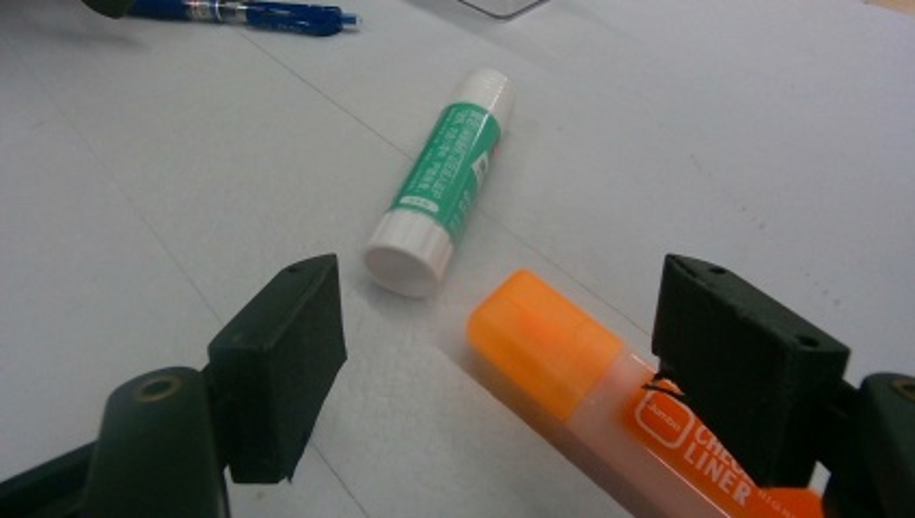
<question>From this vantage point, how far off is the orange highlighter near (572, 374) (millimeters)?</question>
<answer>Around 118 mm.</answer>
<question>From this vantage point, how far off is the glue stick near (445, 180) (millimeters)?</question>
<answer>Around 149 mm.</answer>
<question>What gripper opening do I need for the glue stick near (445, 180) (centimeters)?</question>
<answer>Around 2.3 cm.</answer>
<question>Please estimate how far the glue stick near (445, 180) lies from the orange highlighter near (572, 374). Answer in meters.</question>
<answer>Around 0.071 m.</answer>
